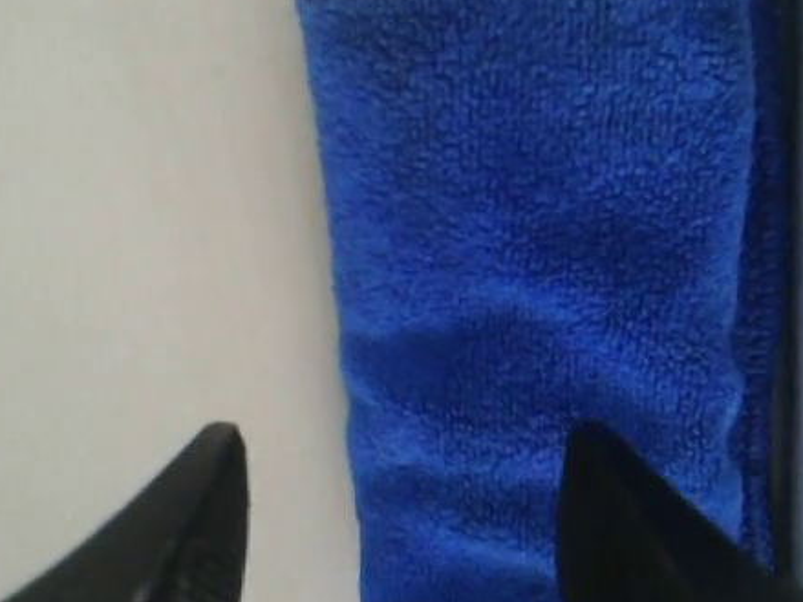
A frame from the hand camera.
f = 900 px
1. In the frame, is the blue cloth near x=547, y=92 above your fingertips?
yes
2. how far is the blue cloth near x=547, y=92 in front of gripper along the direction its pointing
~2.2 centimetres
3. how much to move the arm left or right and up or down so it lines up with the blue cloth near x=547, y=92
right by 1.9 centimetres and up by 4.9 centimetres
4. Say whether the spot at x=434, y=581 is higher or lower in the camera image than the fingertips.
lower
